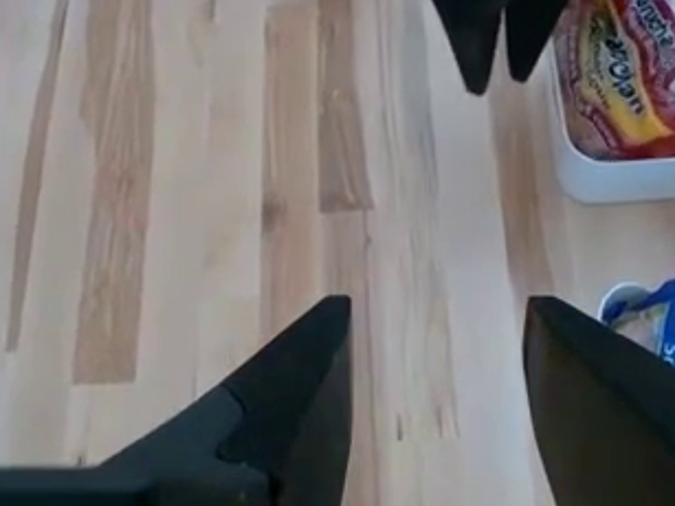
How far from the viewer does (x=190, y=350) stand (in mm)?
508

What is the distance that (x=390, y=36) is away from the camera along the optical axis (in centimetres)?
56.6

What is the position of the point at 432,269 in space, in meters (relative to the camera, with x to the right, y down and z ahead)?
(0.068, 0.011, 0.501)

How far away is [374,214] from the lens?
52.0 centimetres

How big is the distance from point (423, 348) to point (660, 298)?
16.2cm

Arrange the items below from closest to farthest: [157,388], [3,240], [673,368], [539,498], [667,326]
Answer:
1. [673,368]
2. [667,326]
3. [539,498]
4. [157,388]
5. [3,240]

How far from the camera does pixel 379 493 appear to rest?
0.461 m

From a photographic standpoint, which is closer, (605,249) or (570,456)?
(570,456)

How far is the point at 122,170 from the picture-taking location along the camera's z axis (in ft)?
1.839

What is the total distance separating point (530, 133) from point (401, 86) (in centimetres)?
10.7

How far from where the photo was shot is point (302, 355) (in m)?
0.084

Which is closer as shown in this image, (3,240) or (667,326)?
(667,326)

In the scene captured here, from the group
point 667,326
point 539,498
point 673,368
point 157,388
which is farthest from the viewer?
point 157,388

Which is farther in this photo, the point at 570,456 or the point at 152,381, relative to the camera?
the point at 152,381

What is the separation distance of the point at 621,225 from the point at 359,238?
18.6 centimetres

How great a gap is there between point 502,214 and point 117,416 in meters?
0.302

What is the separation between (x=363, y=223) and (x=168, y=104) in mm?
192

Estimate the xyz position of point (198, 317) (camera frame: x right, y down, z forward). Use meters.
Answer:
(-0.097, 0.045, 0.514)

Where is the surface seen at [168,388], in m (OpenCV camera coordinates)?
(-0.115, 0.092, 0.501)

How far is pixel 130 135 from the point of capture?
570 mm

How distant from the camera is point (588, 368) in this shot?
0.259 feet

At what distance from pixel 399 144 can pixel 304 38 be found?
0.414 ft

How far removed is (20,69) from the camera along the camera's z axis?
605 millimetres
